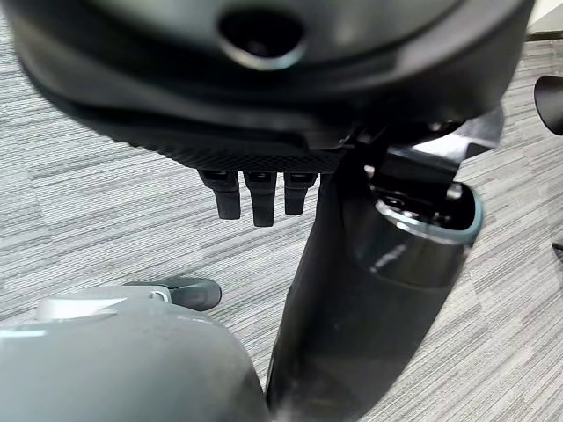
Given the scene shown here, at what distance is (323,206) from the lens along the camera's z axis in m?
0.07

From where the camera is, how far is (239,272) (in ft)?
1.81

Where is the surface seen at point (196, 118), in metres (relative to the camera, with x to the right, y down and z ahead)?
(-0.020, -0.021, 0.056)

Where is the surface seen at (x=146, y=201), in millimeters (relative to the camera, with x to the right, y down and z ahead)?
(-282, -37, 509)

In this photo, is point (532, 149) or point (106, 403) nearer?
point (106, 403)

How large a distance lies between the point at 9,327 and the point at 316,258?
63.8cm

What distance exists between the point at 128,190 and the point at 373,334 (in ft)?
1.82

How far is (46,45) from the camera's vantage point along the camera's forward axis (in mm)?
42

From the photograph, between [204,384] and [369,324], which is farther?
[204,384]

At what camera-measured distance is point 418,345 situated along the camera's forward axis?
2.79 inches

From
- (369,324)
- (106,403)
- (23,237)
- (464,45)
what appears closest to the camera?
(464,45)

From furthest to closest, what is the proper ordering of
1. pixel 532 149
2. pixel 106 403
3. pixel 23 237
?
pixel 532 149, pixel 23 237, pixel 106 403

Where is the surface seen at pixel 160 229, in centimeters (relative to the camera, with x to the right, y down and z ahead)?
(-25.7, 1.7, 51.3)

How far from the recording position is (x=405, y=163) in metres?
0.06

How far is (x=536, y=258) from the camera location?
819mm

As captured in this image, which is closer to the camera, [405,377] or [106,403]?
[106,403]

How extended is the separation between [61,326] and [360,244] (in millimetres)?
177

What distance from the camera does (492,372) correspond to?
74.1 cm

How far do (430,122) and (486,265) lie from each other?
88.5 cm

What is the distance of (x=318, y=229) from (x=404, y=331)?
3.2 centimetres

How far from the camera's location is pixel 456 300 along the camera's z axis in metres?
0.72

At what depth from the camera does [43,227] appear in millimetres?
465

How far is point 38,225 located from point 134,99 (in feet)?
1.93
